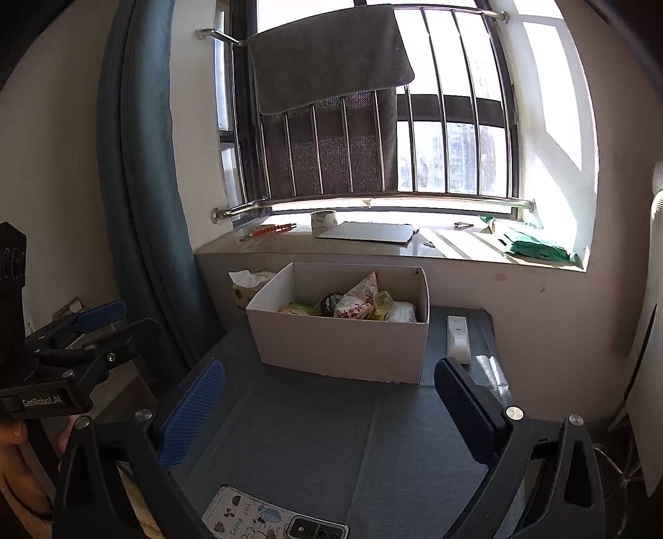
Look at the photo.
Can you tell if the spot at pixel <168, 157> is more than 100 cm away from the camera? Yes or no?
no

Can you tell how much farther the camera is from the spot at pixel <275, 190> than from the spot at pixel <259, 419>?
74.2 cm

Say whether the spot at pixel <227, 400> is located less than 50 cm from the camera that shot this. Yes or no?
yes

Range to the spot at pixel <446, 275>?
54.1 cm

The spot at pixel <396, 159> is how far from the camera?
87.2 cm

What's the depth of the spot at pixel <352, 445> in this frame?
29.0 cm

